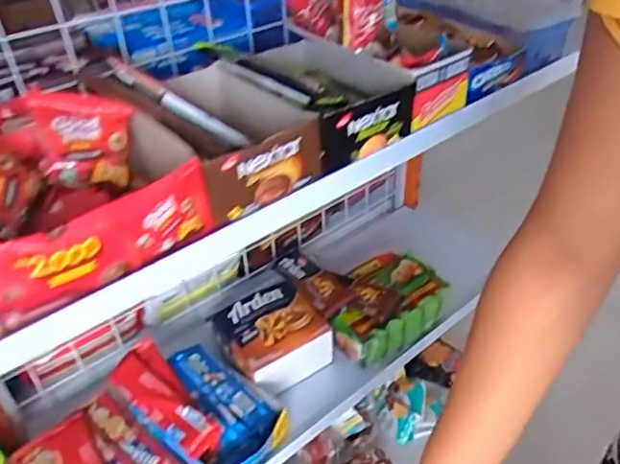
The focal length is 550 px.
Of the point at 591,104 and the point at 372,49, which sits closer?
the point at 591,104

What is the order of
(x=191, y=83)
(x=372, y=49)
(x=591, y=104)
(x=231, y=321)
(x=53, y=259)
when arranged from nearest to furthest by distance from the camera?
(x=591, y=104) → (x=53, y=259) → (x=191, y=83) → (x=372, y=49) → (x=231, y=321)

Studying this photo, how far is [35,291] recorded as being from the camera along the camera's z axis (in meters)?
0.40

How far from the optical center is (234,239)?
1.653 ft

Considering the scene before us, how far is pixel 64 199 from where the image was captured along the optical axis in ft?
1.61

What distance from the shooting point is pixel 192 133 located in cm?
54.7

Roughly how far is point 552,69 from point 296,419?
61.4cm

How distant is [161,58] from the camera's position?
69.4cm

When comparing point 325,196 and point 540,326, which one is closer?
point 540,326

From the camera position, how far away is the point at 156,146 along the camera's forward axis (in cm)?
52.8

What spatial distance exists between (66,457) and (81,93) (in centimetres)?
46.9

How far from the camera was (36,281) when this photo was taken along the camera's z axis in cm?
39.6

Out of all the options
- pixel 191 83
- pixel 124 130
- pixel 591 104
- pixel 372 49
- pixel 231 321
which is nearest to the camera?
pixel 591 104

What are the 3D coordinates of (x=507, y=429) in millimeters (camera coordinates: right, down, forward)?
(152, 153, 420)

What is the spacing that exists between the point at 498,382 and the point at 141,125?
390 mm

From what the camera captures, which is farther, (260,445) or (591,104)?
(260,445)

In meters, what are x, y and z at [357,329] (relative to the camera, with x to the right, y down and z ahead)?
(0.074, 0.152, 0.850)

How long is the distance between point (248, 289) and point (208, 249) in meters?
0.52

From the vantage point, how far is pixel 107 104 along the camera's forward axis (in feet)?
1.70

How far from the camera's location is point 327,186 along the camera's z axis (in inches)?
21.75

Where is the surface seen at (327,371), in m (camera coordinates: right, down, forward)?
(0.028, 0.219, 0.854)

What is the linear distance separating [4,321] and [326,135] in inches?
12.31

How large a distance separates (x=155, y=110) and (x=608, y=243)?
1.330ft
